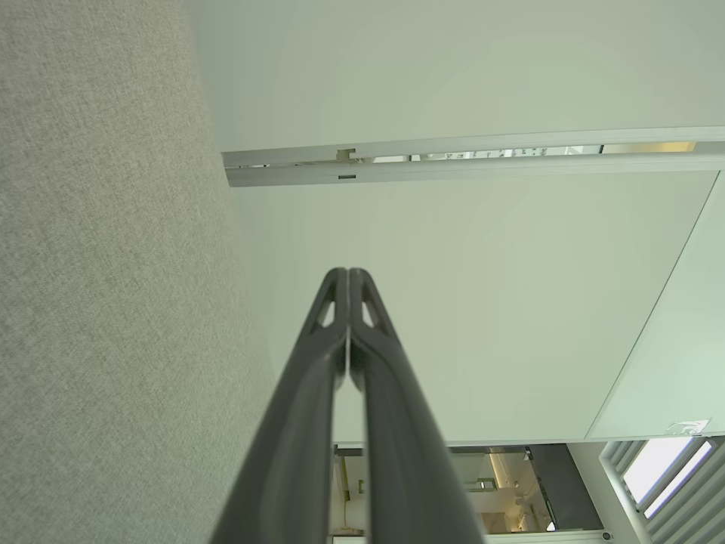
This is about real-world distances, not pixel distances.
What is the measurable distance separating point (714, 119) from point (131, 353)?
38.94 inches

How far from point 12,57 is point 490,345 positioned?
1.054m

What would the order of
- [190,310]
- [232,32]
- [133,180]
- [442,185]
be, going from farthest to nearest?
[442,185] > [232,32] > [190,310] > [133,180]

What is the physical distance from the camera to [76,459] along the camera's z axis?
6.75 inches

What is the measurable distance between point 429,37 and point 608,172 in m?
0.455

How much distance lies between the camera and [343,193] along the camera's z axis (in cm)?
75.7

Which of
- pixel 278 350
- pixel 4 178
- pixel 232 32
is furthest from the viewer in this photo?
pixel 278 350

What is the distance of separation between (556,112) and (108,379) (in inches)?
30.46

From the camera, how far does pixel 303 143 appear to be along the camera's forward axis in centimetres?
69.6

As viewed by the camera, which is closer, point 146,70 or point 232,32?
point 146,70

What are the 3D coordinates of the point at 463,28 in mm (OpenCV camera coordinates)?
(167, -402, 593)

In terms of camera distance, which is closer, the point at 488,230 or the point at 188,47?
the point at 188,47

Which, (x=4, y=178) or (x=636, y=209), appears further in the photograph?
(x=636, y=209)

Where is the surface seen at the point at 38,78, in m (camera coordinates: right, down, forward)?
(-0.149, -0.089, 0.150)

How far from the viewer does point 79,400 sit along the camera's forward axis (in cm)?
17.4

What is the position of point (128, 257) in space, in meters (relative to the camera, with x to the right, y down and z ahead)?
(-0.142, -0.009, 0.212)

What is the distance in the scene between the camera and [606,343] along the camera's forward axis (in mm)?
996

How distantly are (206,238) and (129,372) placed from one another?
5.64 inches

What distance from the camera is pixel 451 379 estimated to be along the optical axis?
1.099 meters

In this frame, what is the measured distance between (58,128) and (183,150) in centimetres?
12.8

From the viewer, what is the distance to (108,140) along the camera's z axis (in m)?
0.196

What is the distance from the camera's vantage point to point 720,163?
0.727 metres

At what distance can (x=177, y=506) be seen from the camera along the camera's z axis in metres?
0.260
